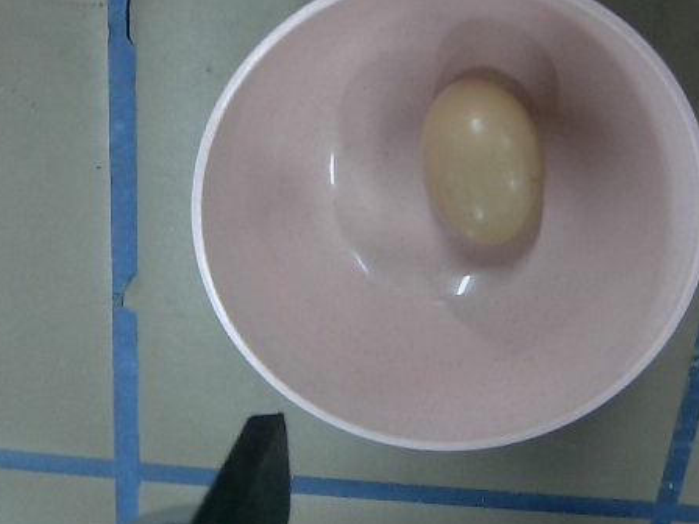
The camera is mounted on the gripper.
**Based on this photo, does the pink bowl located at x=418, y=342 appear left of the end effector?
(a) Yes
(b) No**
a

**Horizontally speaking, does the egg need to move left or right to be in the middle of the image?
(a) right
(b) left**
b

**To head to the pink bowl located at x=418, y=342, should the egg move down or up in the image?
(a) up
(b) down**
b

